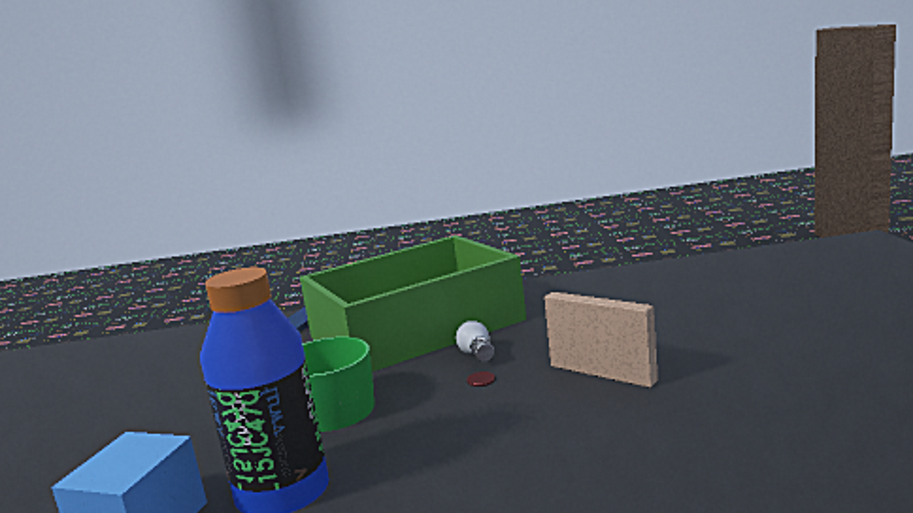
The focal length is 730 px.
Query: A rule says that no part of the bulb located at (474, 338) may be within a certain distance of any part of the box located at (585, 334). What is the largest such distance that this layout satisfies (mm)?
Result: Roughly 38 mm
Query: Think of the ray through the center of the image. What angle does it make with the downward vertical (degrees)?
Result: Roughly 74°
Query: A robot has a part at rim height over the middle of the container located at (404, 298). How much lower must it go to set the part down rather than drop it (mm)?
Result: Roughly 48 mm
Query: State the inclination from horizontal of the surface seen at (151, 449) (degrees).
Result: Roughly 0°
